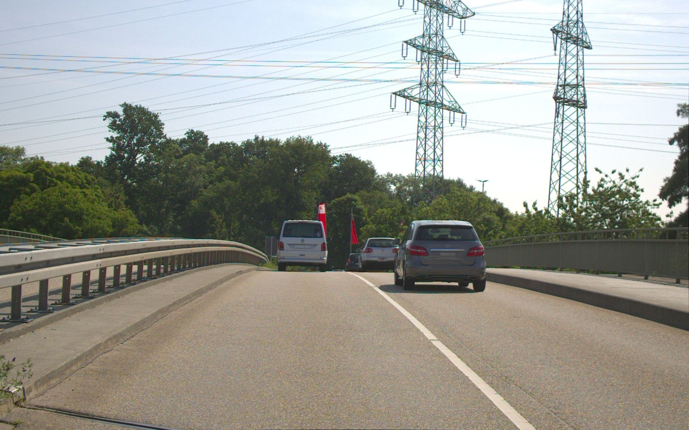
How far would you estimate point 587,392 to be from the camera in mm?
10225

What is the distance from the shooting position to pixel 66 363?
33.2 ft

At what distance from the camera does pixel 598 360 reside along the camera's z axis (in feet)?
40.9

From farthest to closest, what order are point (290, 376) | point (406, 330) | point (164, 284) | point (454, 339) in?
point (164, 284)
point (406, 330)
point (454, 339)
point (290, 376)

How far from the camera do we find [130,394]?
943cm

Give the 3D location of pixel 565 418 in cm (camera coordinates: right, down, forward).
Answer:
(160, 148, 881)

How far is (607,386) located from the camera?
10624 millimetres

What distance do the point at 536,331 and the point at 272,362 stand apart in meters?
4.93

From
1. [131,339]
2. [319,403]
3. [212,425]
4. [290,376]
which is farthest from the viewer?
[131,339]

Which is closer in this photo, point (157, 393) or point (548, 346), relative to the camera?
point (157, 393)

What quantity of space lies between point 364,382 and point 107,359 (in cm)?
262

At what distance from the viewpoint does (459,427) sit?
8.36 m

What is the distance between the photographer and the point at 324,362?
1184 cm

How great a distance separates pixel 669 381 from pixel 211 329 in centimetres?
616

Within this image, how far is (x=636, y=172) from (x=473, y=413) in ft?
204

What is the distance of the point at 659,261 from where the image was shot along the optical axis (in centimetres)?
2918

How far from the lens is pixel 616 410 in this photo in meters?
9.26

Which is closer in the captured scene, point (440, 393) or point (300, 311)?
point (440, 393)

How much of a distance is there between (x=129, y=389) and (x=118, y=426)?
1717mm

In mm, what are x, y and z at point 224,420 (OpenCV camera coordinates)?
(-810, 1430, 8430)

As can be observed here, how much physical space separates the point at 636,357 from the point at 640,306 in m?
6.54

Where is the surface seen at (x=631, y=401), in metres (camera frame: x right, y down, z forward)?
(2.28, 1.50, 9.70)
